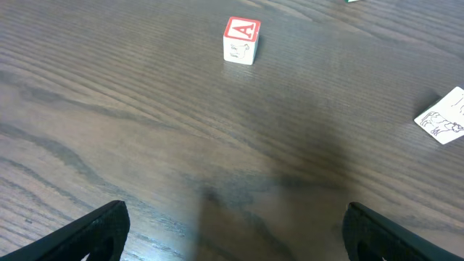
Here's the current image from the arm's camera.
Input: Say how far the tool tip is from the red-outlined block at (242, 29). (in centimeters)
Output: approximately 18.0 cm
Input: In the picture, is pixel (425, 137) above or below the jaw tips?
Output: above
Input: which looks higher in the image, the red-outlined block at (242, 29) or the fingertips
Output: the red-outlined block at (242, 29)
